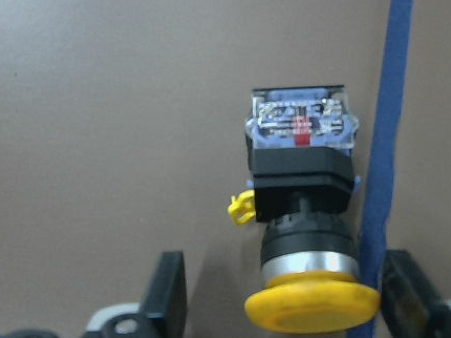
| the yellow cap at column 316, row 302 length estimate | 3.6 cm |
